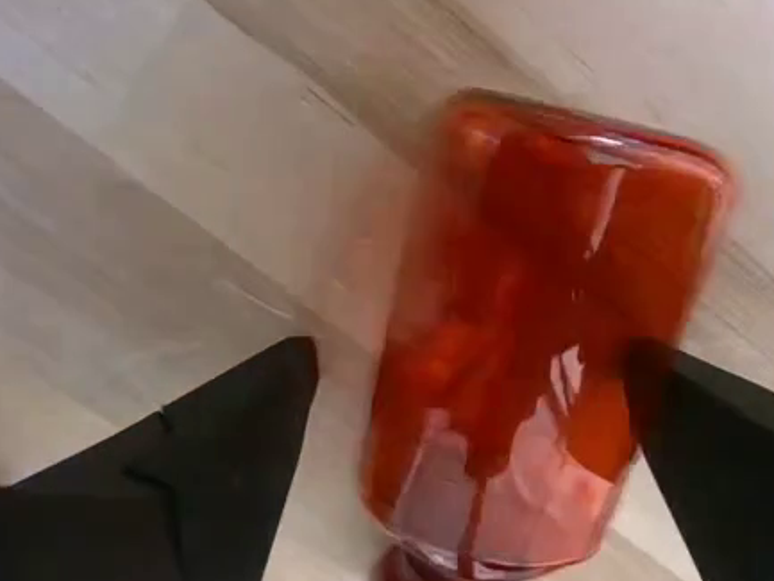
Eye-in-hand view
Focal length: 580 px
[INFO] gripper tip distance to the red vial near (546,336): 2 centimetres.
